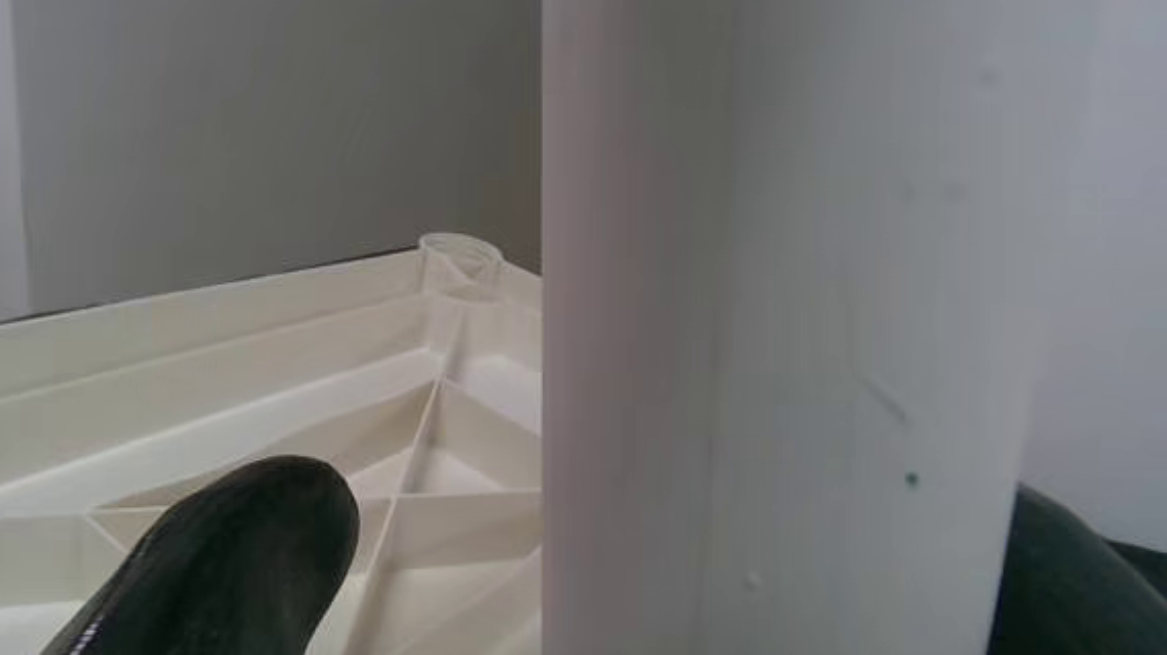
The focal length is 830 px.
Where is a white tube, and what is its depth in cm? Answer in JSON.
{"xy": [746, 342], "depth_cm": 5.6}
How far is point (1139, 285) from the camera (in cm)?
39.6
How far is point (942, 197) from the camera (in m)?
0.053
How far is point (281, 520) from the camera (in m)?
0.081
